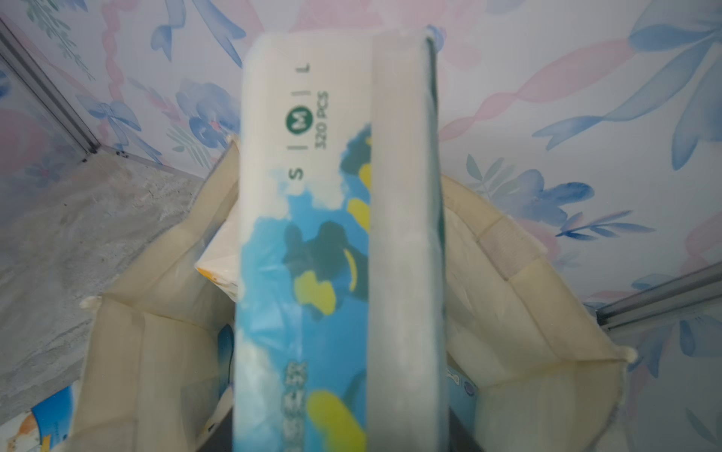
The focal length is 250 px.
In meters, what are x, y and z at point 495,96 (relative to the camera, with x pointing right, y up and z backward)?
(0.181, 0.145, -0.303)

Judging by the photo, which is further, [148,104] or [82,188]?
[82,188]

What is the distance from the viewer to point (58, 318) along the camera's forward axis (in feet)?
1.310

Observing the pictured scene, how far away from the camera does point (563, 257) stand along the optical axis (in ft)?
1.454

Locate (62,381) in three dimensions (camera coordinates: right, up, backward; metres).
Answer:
(-0.400, -0.205, -0.356)

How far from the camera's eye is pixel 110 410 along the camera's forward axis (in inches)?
5.53

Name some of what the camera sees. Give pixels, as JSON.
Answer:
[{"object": "blue-and-white tissue pack", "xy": [313, 242]}]

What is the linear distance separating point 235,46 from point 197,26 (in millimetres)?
56

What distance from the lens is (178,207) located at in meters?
0.536

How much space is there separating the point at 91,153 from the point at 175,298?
684 mm

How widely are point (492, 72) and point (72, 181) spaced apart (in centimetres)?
80.7

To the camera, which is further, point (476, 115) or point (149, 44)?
point (149, 44)

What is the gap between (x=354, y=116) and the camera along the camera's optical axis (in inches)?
2.40

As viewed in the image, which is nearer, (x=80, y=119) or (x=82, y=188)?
(x=82, y=188)

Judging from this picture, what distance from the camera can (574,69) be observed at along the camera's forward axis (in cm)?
26.2

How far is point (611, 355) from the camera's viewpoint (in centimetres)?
15.6

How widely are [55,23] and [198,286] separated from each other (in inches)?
21.23

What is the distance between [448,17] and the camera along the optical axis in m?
0.265
